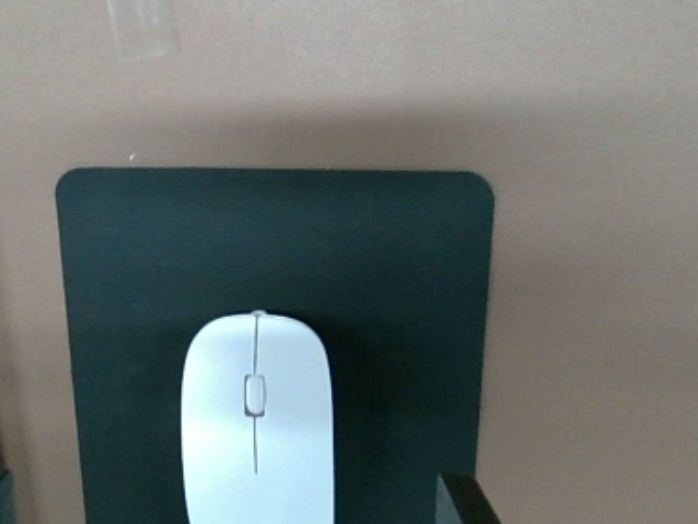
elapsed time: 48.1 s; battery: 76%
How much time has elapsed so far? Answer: The elapsed time is 48.1 seconds.
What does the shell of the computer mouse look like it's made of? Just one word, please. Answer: Plastic
I want to know how far the spot at column 634, row 124 is from the camera. [cm] Answer: 25.5 centimetres.
Find the distance between the mat at column 415, row 304 and the camera. [cm] Answer: 27.4 centimetres.
i need the depth for the spot at column 387, row 273
[cm] Answer: 27.1 centimetres.
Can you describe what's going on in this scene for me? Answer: A white computer mouse with a scroll wheel rests on a dark mat with rounded corners. The mat lies on a plain tan surface, with a clear strip that looks like tape near the top left. Dark parts, probably gripper fingers, poke in at the bottom edge.
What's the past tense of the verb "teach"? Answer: It's "taught".
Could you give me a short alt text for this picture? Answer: White computer mouse on a dark mat
Not the pixel distance, the real one: how far is the mouse at column 258, row 443 from the mat at column 415, row 304? [cm] Answer: 7.8 centimetres.
